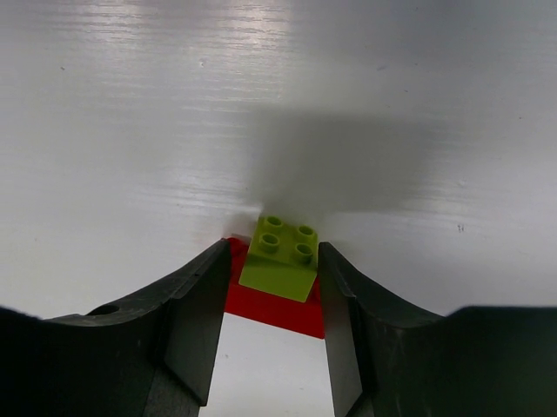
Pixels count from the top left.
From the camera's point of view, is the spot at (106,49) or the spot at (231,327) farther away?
spot at (231,327)
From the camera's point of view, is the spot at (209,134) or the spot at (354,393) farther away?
spot at (209,134)
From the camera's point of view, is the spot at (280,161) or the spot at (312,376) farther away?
spot at (312,376)
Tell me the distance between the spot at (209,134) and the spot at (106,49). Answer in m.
0.054
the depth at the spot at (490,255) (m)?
0.172
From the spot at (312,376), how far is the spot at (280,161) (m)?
0.149
